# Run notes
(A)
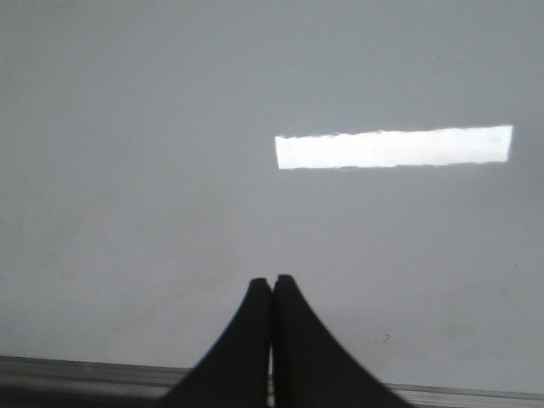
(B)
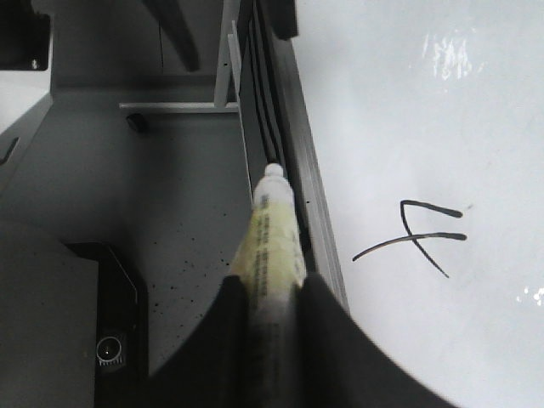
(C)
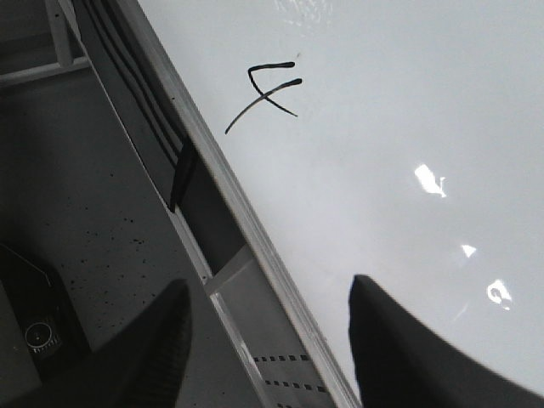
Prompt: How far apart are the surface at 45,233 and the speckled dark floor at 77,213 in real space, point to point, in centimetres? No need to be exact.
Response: About 9 cm.

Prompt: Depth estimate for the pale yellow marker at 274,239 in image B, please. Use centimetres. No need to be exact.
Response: About 13 cm.

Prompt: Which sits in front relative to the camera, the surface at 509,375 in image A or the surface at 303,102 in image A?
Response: The surface at 509,375 in image A.

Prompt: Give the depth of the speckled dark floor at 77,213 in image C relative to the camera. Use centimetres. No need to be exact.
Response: About 110 cm.

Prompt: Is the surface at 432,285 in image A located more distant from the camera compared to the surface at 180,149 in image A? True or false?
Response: False.

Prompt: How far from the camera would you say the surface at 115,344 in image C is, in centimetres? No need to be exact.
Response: About 8 cm.

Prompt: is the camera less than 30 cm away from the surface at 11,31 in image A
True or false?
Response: False.

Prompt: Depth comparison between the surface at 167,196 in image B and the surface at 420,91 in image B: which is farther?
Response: The surface at 167,196 in image B.

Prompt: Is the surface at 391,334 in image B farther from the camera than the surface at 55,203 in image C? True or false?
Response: False.

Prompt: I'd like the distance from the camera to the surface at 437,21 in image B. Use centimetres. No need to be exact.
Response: About 31 cm.

